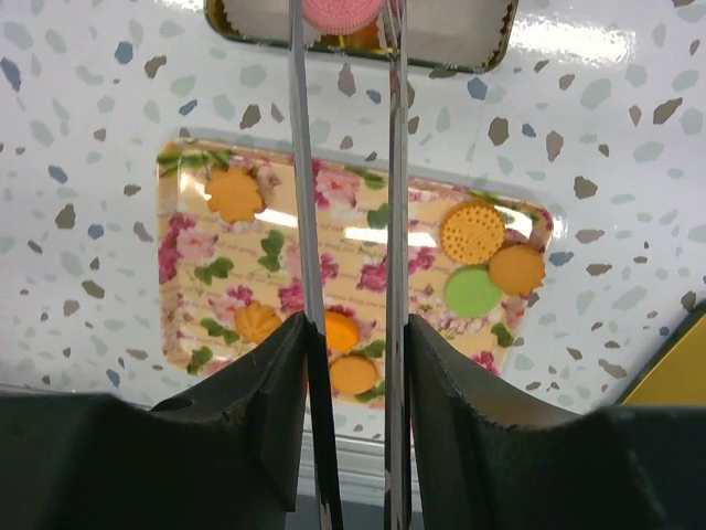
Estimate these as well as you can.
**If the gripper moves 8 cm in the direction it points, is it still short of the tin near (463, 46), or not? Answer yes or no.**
yes

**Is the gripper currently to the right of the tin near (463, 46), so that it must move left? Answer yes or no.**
no

